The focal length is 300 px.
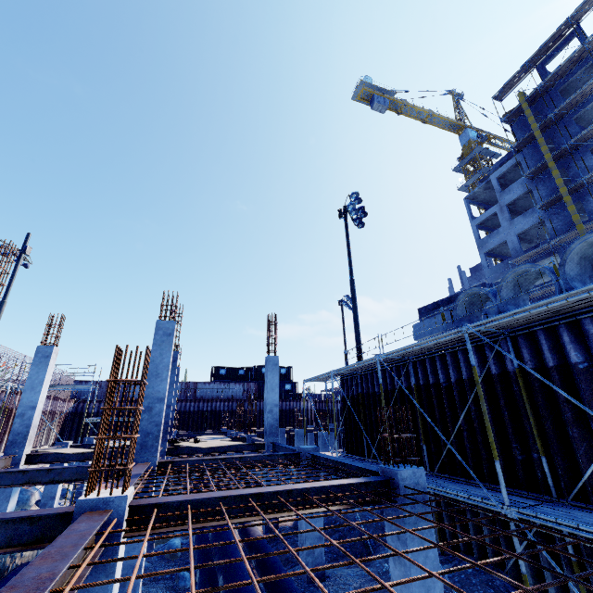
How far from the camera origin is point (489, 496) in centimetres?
655

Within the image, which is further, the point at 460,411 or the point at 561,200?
the point at 561,200

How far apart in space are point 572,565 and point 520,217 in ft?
114

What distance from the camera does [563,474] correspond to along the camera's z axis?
6.70 m

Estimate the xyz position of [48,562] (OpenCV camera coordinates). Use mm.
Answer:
(-2078, 2234, 2486)

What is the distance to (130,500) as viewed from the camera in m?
4.30

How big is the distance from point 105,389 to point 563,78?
195ft

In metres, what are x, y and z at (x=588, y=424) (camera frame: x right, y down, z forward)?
(6.40, 2.81, 6.49)

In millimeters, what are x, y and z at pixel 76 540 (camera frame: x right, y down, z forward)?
(-2182, 2420, 2939)

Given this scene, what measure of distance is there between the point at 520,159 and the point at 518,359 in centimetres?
3539

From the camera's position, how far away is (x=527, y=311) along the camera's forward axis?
6242 mm

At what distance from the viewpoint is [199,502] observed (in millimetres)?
4520

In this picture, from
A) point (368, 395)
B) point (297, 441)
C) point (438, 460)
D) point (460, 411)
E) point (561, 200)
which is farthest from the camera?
point (561, 200)

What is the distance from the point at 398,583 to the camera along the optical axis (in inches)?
92.9

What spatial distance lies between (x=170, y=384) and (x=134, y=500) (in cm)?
997

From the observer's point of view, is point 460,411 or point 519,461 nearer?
point 519,461

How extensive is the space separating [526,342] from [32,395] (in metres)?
17.4

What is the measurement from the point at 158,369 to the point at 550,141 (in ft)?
133

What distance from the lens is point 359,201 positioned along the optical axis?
66.3 ft

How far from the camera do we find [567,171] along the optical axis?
28375mm

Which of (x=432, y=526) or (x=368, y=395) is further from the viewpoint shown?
(x=368, y=395)

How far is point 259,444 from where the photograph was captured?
14.2 m

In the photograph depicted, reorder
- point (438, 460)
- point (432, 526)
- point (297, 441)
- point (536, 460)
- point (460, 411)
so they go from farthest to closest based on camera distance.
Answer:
point (297, 441) > point (438, 460) > point (460, 411) > point (536, 460) > point (432, 526)
